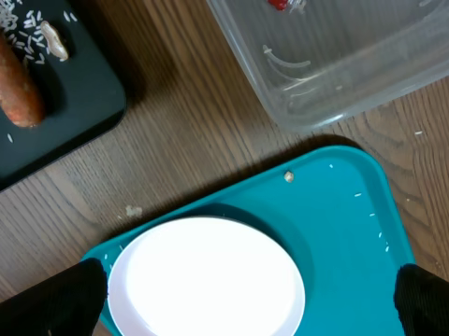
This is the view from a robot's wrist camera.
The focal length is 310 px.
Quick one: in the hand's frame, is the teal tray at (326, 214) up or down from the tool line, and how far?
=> down by 9.0 centimeters
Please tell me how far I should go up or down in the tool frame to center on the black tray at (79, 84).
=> up by 2.7 centimeters
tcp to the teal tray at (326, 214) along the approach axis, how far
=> 16.6 centimeters
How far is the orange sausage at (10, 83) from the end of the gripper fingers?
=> 23.1 centimeters
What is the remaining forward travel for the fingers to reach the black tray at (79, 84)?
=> 17.3 centimeters
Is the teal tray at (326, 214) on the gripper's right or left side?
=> right
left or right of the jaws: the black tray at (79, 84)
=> left
